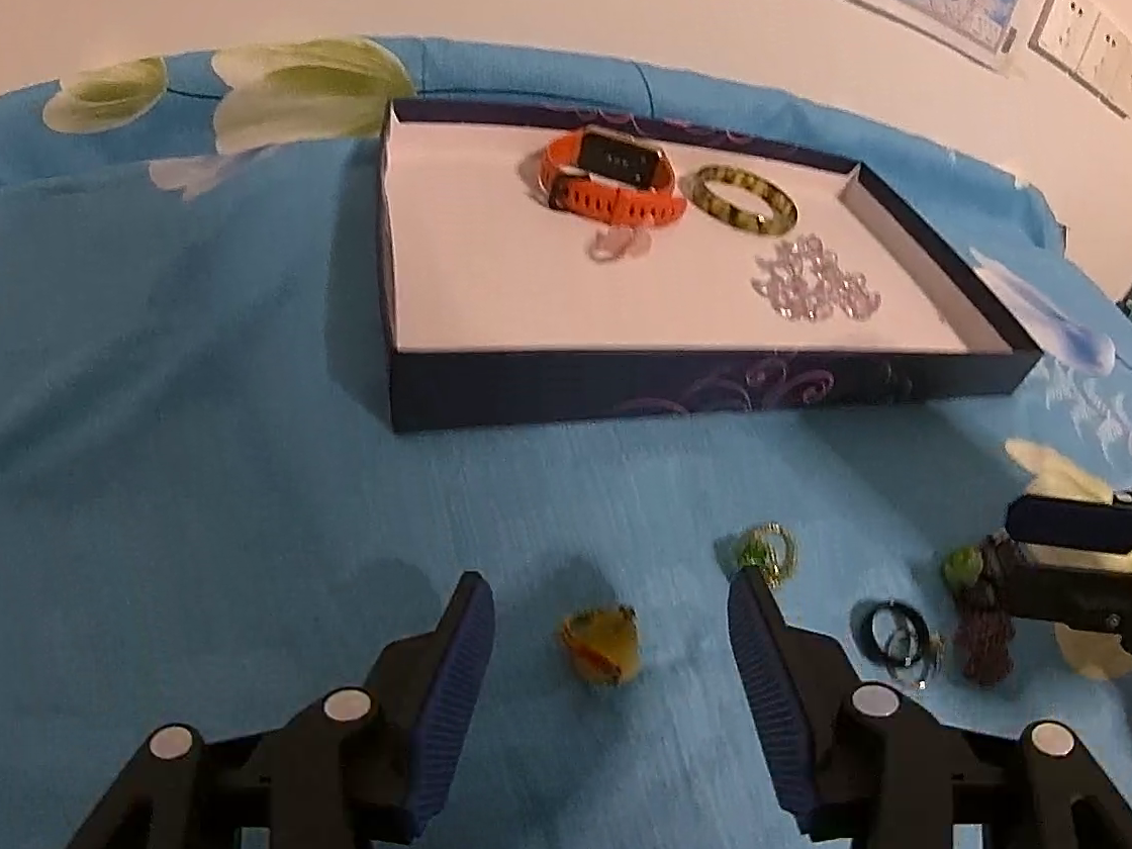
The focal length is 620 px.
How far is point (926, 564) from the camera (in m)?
0.186
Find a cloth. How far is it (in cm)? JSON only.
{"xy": [106, 488], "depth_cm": 12.8}
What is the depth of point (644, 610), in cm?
15.3
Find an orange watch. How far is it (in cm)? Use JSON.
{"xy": [640, 201], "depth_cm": 26.4}
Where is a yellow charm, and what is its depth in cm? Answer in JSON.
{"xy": [600, 639], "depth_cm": 13.7}
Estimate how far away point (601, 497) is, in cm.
17.4
